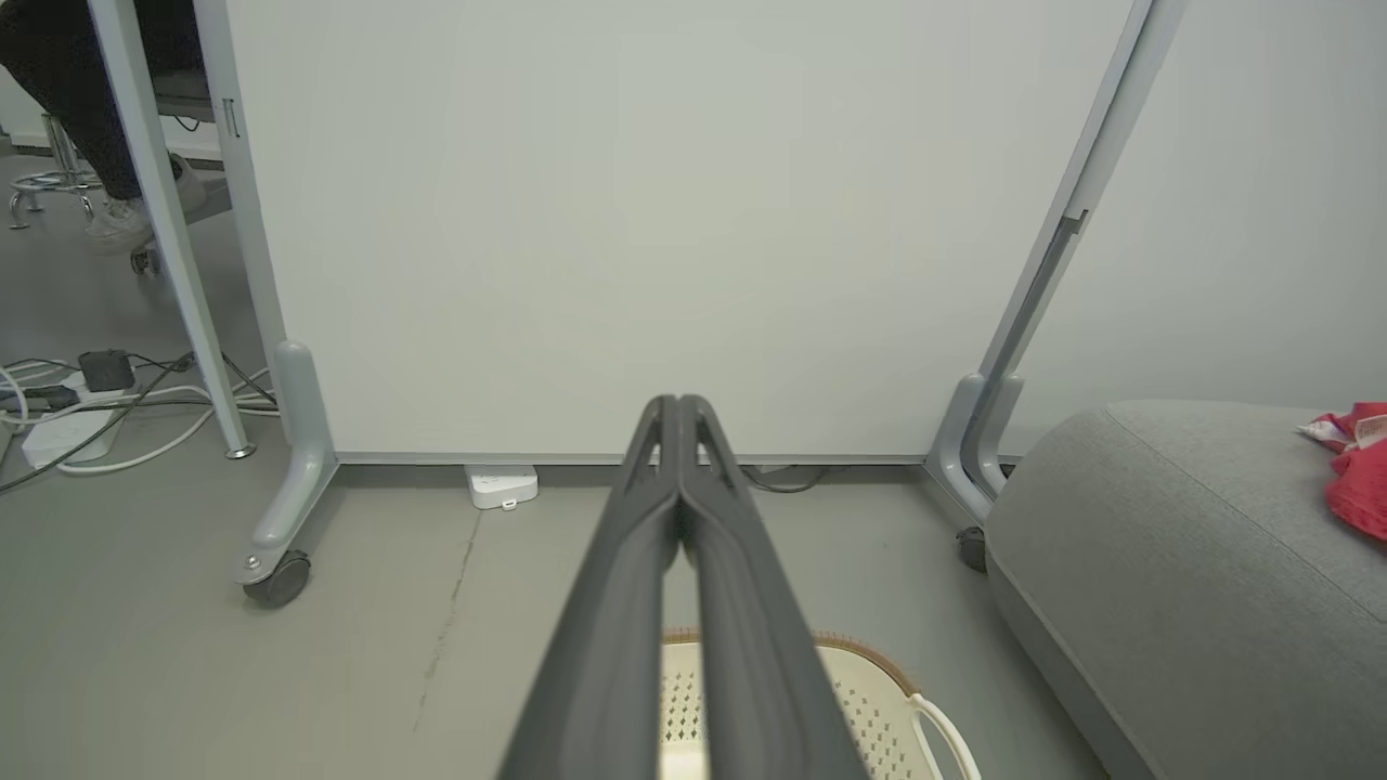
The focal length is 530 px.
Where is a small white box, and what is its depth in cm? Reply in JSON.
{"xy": [503, 485], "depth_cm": 76.7}
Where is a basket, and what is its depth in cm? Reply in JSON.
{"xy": [883, 705], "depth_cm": 45.4}
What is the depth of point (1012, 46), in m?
0.59
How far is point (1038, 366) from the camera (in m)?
0.84
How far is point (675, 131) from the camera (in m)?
0.58
